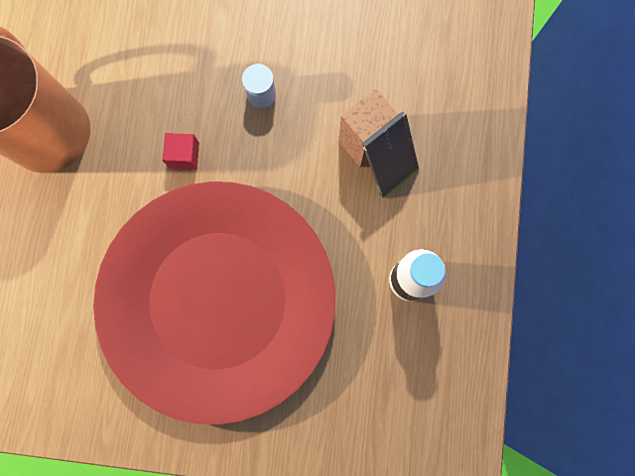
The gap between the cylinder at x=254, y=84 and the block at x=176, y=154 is 74 millimeters.
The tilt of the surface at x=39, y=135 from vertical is 0 degrees.
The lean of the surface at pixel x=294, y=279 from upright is 72 degrees.
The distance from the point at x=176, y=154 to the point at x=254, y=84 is 112 millimeters.
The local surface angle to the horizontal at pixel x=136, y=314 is 17 degrees.
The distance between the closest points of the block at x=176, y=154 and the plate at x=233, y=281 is 21 millimeters.
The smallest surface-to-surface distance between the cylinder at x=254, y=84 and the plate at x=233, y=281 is 96 millimeters.
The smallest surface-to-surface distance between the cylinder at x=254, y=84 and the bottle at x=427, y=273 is 230 millimeters.
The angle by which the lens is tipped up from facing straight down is 9 degrees.
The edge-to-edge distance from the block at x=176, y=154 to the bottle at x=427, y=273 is 243 millimeters.
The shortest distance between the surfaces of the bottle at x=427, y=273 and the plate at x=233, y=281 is 60 millimeters.
